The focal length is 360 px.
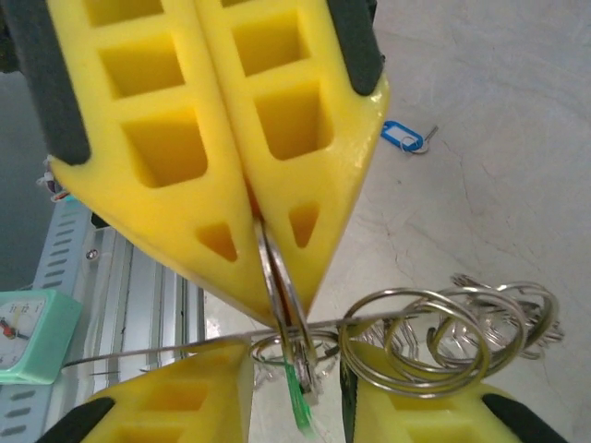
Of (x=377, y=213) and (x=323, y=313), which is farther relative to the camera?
(x=377, y=213)

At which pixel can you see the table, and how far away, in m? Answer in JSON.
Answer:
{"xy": [480, 185], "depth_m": 0.297}

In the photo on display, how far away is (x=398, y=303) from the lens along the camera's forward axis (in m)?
0.251

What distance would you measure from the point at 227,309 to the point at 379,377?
0.211m

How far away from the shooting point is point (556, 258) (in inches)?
9.90

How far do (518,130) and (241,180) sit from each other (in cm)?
35.3

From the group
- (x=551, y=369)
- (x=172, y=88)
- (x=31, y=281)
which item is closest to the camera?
(x=172, y=88)

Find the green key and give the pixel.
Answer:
(297, 406)

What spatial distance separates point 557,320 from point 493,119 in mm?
194

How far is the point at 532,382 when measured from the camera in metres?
0.211

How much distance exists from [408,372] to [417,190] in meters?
0.252

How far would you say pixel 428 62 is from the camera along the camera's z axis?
401 millimetres

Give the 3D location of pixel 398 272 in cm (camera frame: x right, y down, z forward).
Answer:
(7.8, 3.6, 26.4)

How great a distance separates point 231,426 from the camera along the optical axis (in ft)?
0.220

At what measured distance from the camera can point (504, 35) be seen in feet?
1.341

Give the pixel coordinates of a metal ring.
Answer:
[294,346]

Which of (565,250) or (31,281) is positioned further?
(31,281)

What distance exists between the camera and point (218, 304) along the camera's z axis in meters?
0.271

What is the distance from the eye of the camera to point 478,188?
0.968ft

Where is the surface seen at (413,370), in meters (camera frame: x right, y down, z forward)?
(0.025, 0.030, 0.073)
